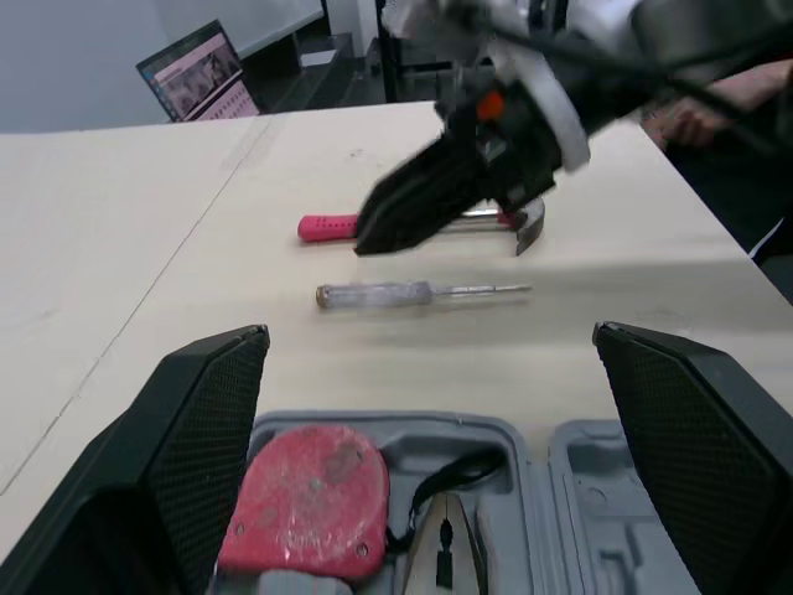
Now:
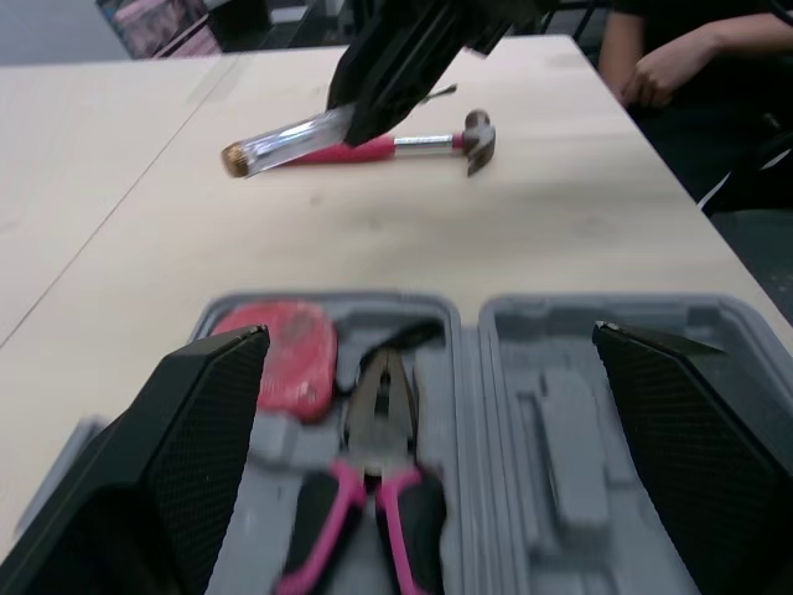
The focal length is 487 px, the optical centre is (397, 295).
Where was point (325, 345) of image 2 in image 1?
[375, 485]
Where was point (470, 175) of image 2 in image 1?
[519, 254]
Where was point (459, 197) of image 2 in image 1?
[509, 281]
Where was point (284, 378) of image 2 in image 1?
[331, 530]
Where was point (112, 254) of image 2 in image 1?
[144, 349]
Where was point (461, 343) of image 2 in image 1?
[531, 484]
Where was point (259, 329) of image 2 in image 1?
on the gripper
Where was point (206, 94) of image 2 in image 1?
[240, 160]
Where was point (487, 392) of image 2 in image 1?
[568, 556]
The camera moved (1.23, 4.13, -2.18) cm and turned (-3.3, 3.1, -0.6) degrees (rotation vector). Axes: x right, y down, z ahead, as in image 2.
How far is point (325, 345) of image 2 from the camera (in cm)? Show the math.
In image 1: (375, 485)
Lens distortion: small
Corrected for the turn = (375, 485) rotated by (3.3, -3.1, 0.6) degrees = (347, 454)
Disparity in y = 454 - 345 = 109 px
Pixels from centre = 454 - 295 = 159 px
Depth = (focal length * move down - pixels from centre * move ahead) / disparity = (487 * 4.13 - 159 * (-2.18)) / 109 = (2011.31 - (-346.62)) / 109 = 2357.93 / 109 = 21.6 cm
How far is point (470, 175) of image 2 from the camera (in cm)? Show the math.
In image 1: (519, 254)
Lens distortion: small
Corrected for the turn = (519, 254) rotated by (3.3, -3.1, 0.6) degrees = (493, 227)
Disparity in y = 227 - 175 = 52 px
Pixels from centre = 227 - 295 = -68 px
Depth = (focal length * move down - pixels from centre * move ahead) / disparity = (487 * 4.13 - (-68) * (-2.18)) / 52 = (2011.31 - 148.24) / 52 = 1863.07 / 52 = 35.8 cm
